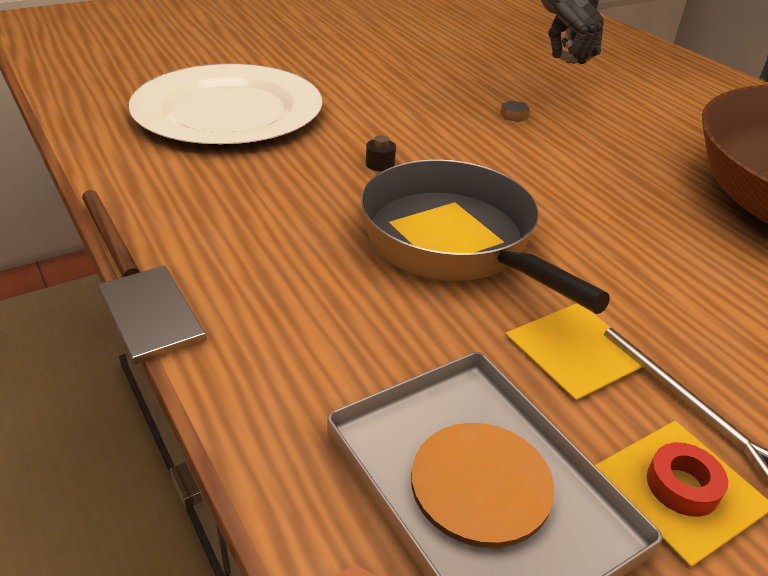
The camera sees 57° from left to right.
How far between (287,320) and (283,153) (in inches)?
13.58

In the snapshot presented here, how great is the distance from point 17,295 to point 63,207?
298 mm

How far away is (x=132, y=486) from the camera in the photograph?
5.155 feet

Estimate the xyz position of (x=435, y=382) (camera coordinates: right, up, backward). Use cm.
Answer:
(4.6, -8.5, -63.0)

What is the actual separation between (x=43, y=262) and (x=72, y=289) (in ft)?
0.684

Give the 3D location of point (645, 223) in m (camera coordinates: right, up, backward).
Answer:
(0.322, 0.079, -0.867)

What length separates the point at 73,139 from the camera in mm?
961

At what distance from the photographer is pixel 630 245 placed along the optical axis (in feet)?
2.714

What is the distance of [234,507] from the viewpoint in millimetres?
527

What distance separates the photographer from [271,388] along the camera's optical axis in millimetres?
622

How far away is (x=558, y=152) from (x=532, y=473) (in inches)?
23.01

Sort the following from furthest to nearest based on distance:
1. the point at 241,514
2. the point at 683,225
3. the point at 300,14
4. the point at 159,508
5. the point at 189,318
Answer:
the point at 159,508
the point at 300,14
the point at 683,225
the point at 189,318
the point at 241,514

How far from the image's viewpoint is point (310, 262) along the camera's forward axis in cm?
77.0

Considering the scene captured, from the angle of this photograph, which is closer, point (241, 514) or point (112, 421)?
point (241, 514)

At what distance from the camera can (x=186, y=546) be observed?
1.465 m

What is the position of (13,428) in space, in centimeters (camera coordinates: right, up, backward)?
(-88.5, -33.6, -168.0)

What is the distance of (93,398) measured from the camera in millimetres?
1765

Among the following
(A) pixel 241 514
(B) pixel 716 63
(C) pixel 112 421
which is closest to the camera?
(A) pixel 241 514

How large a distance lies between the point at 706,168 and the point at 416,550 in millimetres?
747

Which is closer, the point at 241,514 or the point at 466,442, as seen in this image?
the point at 241,514

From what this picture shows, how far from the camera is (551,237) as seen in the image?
0.832m

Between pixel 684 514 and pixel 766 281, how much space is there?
1.200 feet

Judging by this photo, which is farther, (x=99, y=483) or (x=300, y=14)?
(x=99, y=483)
